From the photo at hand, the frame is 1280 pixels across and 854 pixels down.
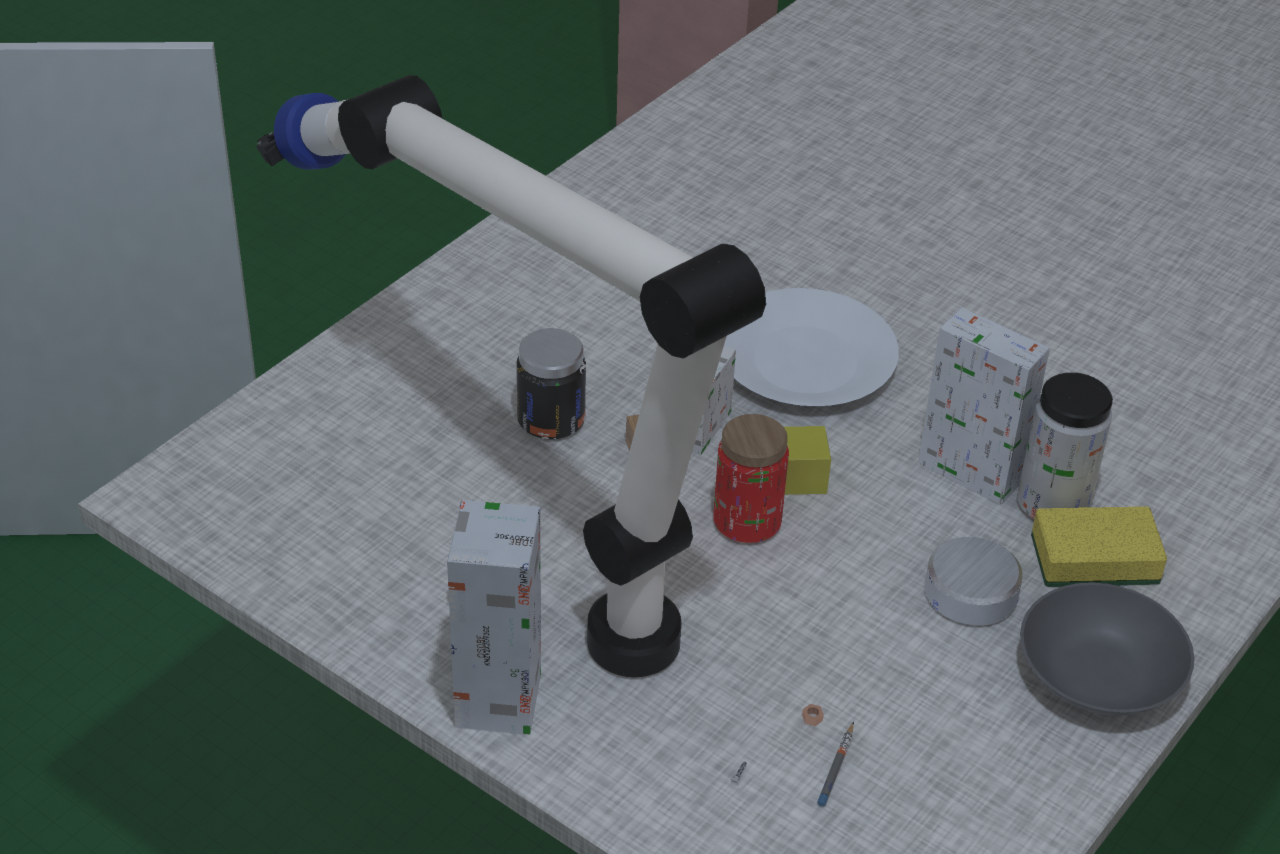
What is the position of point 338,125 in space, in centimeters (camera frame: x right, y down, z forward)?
(-26.6, -26.6, 184.3)

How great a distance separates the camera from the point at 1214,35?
2.631 metres

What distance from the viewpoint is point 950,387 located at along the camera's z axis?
6.389 feet

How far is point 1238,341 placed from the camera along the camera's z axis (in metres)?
2.182

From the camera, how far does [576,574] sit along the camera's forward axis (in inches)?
75.08

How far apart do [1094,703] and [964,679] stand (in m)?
0.113

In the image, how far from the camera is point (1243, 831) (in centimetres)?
258.8

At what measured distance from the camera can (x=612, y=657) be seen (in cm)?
180.2

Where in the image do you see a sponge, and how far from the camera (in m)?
(1098, 546), 1.904 m

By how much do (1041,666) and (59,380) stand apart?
1.448m

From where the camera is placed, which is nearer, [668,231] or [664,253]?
[664,253]

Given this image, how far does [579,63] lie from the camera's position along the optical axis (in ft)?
12.591

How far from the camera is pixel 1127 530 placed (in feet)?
6.301

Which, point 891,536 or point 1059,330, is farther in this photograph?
point 1059,330

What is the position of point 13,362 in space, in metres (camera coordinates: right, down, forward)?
(-0.808, -0.083, 2.693)

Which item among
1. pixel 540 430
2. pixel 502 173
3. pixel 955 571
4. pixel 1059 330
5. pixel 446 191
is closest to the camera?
pixel 502 173

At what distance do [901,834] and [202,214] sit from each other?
4.191 feet

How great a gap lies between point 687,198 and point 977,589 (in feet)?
2.212
